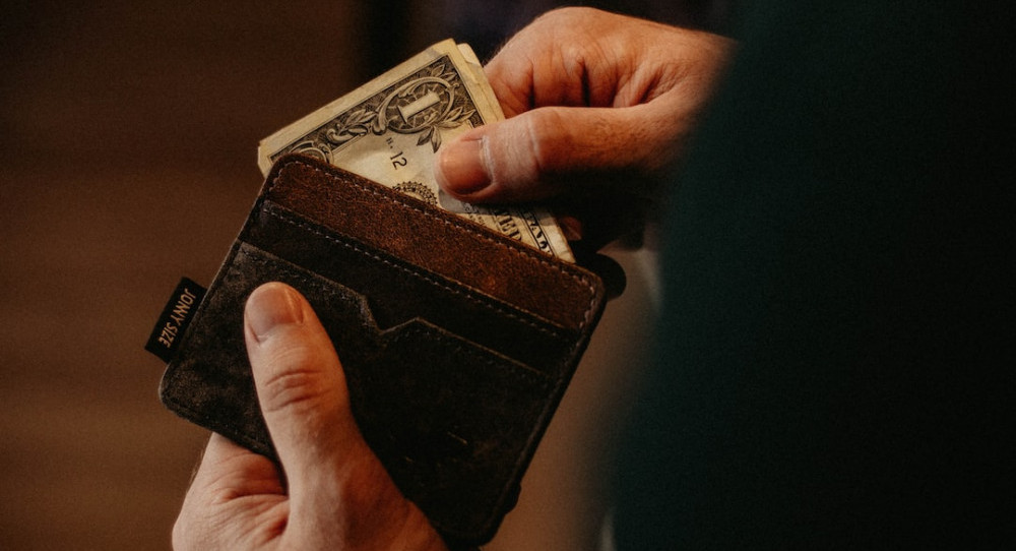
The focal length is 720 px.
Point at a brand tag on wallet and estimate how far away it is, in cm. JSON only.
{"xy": [175, 319], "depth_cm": 19.2}
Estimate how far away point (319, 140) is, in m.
0.216
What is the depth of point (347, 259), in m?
0.185
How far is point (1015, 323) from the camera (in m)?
0.186
